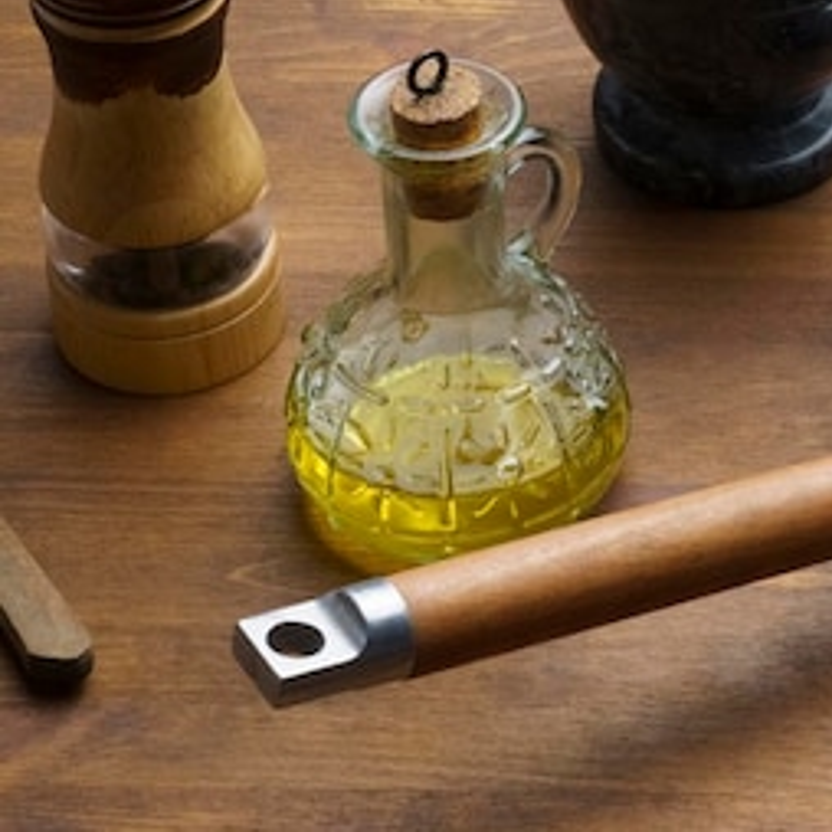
dist the surface at (601, 181) to the pan side handle near (617, 568) (feet): 0.7
depth at the surface at (273, 502) (feet): 4.6
distance between the surface at (669, 198) and the cork stopper near (440, 129) (feet): 0.6
the surface at (273, 502) distance from the surface at (460, 371) (feet): 0.2
the cork stopper near (440, 129) distance from viewpoint (feet): 4.4
the pan side handle near (617, 568) distance from lens (feet): 4.4
the surface at (601, 181) distance from viewpoint (feet): 4.9
